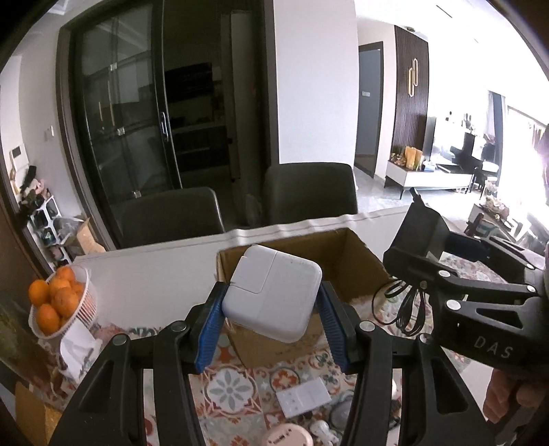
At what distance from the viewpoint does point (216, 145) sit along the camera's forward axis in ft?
9.59

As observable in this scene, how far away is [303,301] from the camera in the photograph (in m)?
0.10

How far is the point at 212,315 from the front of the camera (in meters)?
0.09

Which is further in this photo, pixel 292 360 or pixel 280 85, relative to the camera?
pixel 280 85

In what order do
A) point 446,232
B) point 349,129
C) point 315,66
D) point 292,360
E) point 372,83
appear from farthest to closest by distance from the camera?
1. point 372,83
2. point 349,129
3. point 315,66
4. point 292,360
5. point 446,232

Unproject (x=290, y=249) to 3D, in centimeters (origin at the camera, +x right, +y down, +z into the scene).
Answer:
(3.1, 2.7, 35.8)

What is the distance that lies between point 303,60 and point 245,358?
58.41 inches

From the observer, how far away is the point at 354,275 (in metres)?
0.36

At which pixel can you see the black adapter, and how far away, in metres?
[422,236], 0.112 metres

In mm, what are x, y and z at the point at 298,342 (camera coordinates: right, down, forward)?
(37, 155, 269)

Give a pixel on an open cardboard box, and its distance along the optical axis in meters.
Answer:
(347, 260), 0.382 meters

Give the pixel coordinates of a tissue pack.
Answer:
(77, 347)

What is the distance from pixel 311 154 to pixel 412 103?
201.8 cm

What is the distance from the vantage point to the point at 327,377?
0.28 meters

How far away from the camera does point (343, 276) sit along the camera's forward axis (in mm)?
401

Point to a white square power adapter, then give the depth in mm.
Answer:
(272, 296), 98 mm

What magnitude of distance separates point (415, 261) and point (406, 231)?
28 millimetres

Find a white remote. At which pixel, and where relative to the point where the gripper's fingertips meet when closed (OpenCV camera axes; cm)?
[304,398], offset (4.9, 21.6, 11.6)

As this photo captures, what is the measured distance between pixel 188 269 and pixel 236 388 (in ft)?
1.06

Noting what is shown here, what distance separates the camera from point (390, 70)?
1.74 metres

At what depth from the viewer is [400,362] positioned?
6.0cm

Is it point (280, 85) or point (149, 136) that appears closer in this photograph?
point (280, 85)
